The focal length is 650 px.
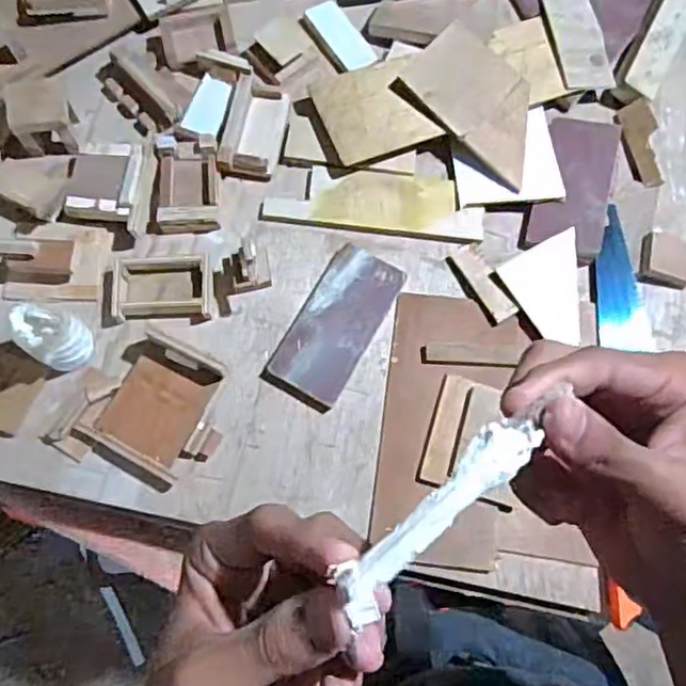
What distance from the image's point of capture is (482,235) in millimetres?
840

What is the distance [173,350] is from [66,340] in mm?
118

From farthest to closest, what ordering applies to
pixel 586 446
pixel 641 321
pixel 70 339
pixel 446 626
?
pixel 641 321, pixel 70 339, pixel 446 626, pixel 586 446

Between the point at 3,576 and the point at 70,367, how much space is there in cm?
100.5

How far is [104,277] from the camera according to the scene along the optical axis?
0.827m

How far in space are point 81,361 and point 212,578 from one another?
1.911ft

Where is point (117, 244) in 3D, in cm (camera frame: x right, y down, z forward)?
(-29.5, -12.9, 84.7)

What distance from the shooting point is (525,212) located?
0.851m

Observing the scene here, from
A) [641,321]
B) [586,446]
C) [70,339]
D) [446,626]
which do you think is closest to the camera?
[586,446]

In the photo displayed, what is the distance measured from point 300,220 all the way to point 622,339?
17.15 inches

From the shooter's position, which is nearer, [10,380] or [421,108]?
[10,380]

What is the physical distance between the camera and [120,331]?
31.85 inches

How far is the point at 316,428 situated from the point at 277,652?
0.572 metres

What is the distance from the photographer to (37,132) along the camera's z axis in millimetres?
833

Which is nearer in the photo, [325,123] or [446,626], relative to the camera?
[446,626]

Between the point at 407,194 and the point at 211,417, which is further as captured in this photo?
the point at 407,194

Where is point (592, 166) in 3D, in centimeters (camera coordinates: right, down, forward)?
(32.8, -23.1, 85.0)

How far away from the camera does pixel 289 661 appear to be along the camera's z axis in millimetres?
209

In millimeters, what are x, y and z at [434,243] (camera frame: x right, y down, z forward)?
(118, -128, 836)

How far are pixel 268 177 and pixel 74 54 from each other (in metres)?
0.321

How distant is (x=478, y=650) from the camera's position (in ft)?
1.482

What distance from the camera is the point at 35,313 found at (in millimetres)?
718

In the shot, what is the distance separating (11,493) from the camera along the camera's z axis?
2.602 ft
